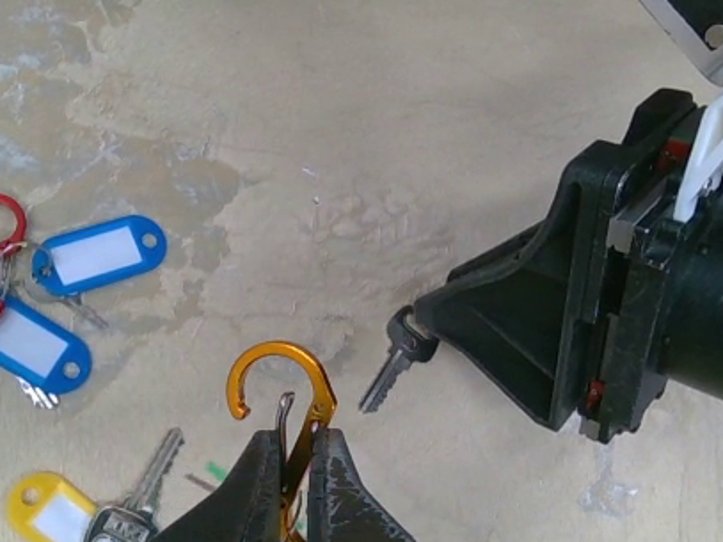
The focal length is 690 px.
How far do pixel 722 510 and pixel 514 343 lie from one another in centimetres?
20.5

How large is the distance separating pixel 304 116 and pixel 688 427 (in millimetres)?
255

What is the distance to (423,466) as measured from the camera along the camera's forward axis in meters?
0.29

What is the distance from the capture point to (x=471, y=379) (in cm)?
31.2

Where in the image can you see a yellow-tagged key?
(64, 516)

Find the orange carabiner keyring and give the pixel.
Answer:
[281,386]

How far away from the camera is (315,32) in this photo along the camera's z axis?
31.7cm

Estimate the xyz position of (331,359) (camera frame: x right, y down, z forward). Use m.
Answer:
(-0.013, 0.037, 0.285)

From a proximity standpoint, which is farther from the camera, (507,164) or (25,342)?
(507,164)

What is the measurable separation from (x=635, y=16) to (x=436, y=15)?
14.1cm

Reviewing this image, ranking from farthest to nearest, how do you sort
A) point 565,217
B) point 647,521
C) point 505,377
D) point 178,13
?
1. point 647,521
2. point 178,13
3. point 505,377
4. point 565,217

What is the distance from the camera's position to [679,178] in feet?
0.62

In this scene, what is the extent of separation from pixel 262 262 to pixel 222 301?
0.077 ft

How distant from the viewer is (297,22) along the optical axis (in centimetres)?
31.4

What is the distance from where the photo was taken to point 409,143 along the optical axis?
0.33 metres

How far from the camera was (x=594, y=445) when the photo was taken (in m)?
0.34

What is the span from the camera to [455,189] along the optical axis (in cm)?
33.2

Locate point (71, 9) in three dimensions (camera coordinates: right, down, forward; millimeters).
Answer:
(-112, -101, 271)

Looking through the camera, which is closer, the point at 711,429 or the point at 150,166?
the point at 150,166
